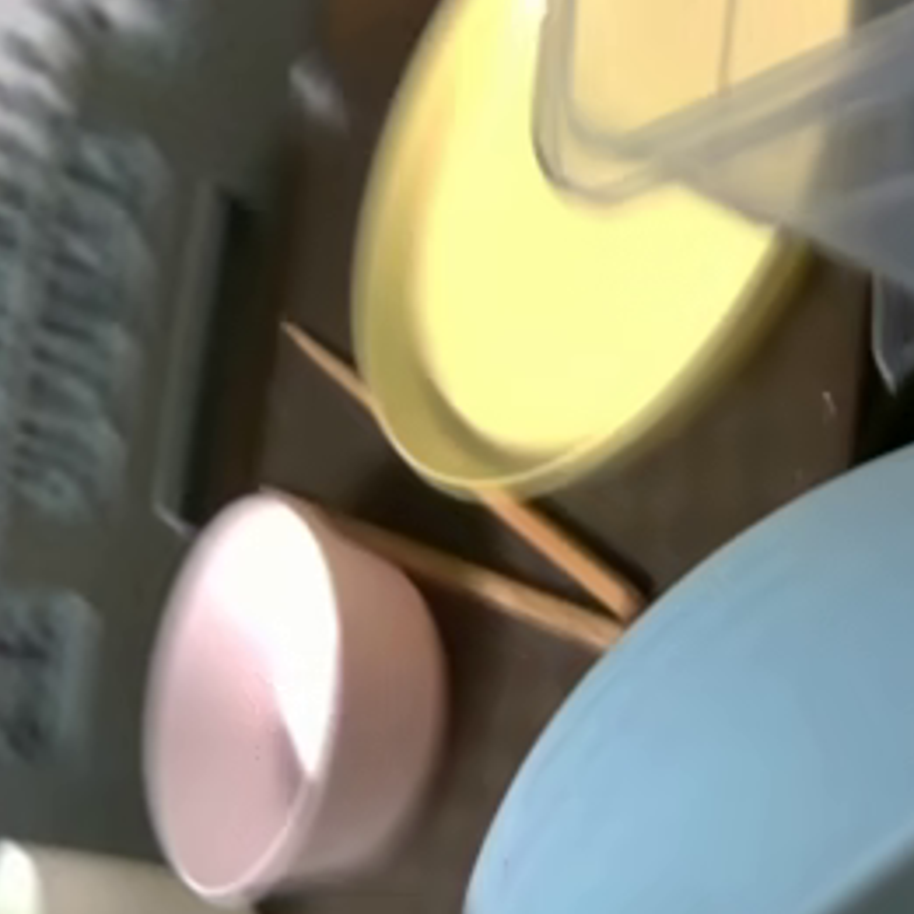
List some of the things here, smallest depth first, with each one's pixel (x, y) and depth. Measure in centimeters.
wooden chopstick: [569, 621]; 29.1 cm
wooden chopstick: [534, 527]; 30.7 cm
pink cup: [295, 691]; 38.8 cm

